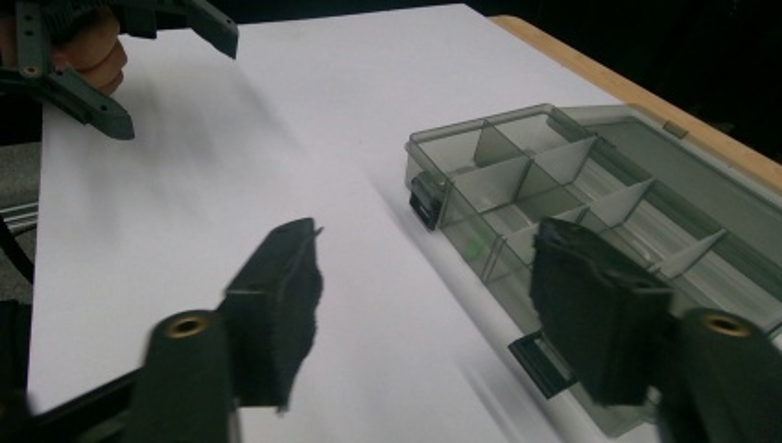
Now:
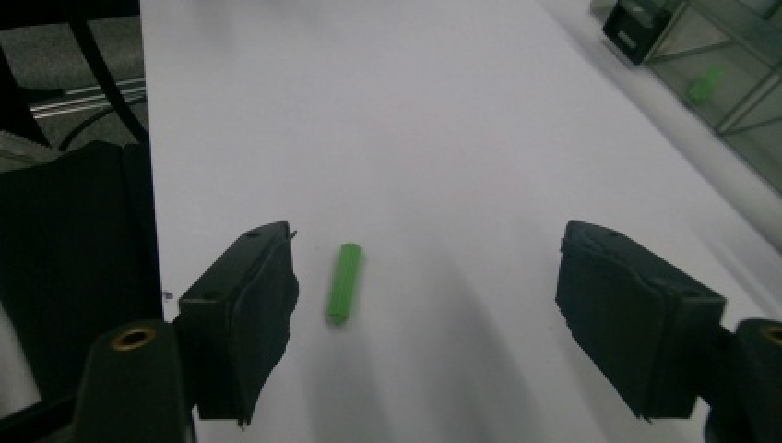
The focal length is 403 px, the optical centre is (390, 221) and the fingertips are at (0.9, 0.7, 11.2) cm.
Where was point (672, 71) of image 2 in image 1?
[458, 232]
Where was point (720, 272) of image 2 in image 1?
[472, 396]
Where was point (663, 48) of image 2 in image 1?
[448, 217]
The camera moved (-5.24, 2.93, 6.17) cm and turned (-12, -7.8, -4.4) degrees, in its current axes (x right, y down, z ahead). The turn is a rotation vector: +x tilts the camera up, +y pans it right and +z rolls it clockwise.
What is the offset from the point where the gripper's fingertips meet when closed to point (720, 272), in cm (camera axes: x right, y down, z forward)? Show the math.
Same point in image 1: (472, 396)
Lens distortion: small
With the camera's turn undone = (472, 396) rotated by (12, 7.8, 4.4) degrees = (513, 314)
Shift in x = 513 - 720 = -207 px
Pixels from centre = 513 - 390 = 123 px
Depth = (focal length · move right - pixels from centre · move ahead) / shift = (403 · (-5.24) - 123 · 6.17) / (-207) = (-2111.72 - 758.91) / (-207) = -2870.63 / (-207) = 13.9 cm
Right of the camera = (x - centre x) · depth / focal length = (720 - 390) · 13.9 / 403 = 11.4 cm
Down from the camera = (y - centre y) · depth / focal length = (272 - 221) · 13.9 / 403 = 1.8 cm
Offset = (right, down, depth) - fingertips = (11.4, 1.8, 13.9) - (0.9, 0.7, 11.2) = (10.5, 1.1, 2.7) cm
Between the fingers? no
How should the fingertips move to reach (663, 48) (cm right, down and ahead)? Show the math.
Same point in image 1: (448, 217)
Lens distortion: small
With the camera's turn undone = (448, 217) rotated by (12, 7.8, 4.4) degrees = (511, 137)
Shift in x = 511 - 663 = -152 px
Pixels from centre = 511 - 390 = 121 px
Depth = (focal length · move right - pixels from centre · move ahead) / shift = (403 · (-5.24) - 121 · 6.17) / (-152) = (-2111.72 - 746.57) / (-152) = -2858.29 / (-152) = 18.8 cm
Right of the camera ≈ 12.9 cm
Down from the camera ≈ -8.2 cm
Offset = (right, down, depth) - fingertips = (12.9, -8.2, 18.8) - (0.9, 0.7, 11.2) = (12.0, -8.9, 7.6) cm
Between the fingers? no
